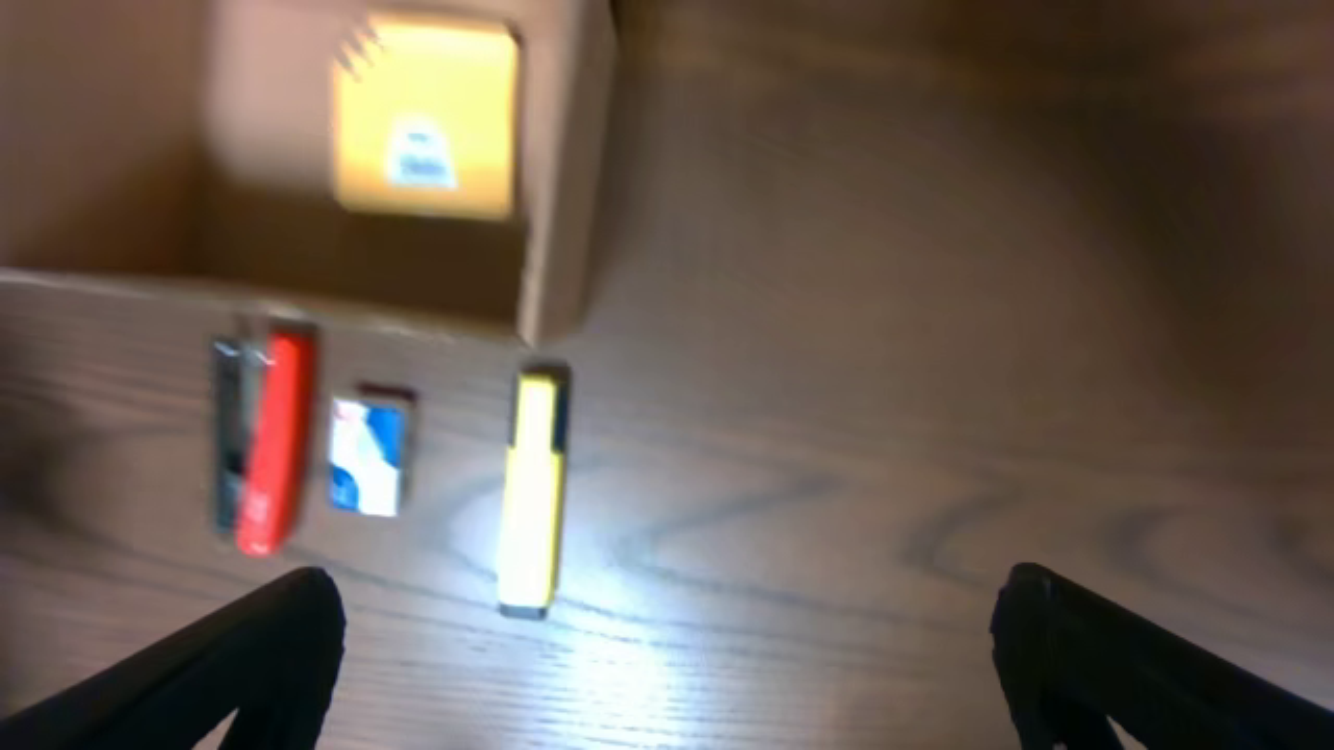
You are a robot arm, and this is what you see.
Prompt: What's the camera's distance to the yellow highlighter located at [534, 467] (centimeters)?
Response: 31.2 centimeters

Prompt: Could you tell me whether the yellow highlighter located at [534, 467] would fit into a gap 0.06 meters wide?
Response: yes

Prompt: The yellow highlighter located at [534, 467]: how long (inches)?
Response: 4.8 inches

